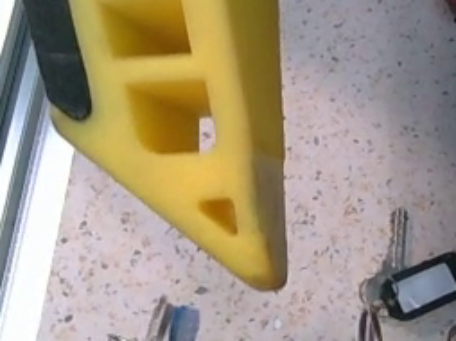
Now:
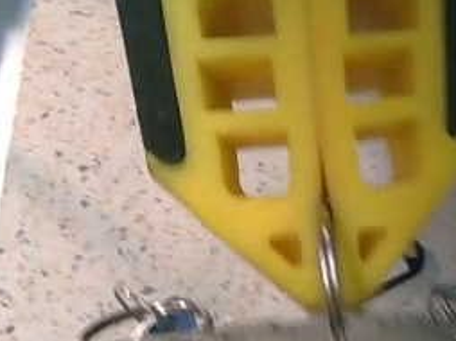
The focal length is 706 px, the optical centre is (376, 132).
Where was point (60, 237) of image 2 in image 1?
[120, 231]
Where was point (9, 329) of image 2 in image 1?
[68, 318]
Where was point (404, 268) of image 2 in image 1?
[454, 287]
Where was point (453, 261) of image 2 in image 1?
out of view
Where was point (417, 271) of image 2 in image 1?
out of view
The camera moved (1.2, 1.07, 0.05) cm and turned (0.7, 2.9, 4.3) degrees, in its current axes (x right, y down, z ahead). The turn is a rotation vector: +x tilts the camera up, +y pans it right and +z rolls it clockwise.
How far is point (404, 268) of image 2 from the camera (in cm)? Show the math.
Match in image 1: (454, 287)
Lens distortion: small
With the camera's turn undone = (454, 287) rotated by (-0.7, -2.9, -4.3) degrees = (430, 290)
Parallax in x = 430 - 404 = 26 px
Pixels from centre = 430 - 376 = 54 px
Depth = (focal length × move right - pixels from centre × move ahead) / parallax = (706 × 1.2 - 54 × 0.05) / 26 = (847.2 - 2.7) / 26 = 844.5 / 26 = 32.5 cm
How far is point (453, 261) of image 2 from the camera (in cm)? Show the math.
Match in image 1: out of view, so can't triangulate
Depth by eye ≈ 34.1 cm
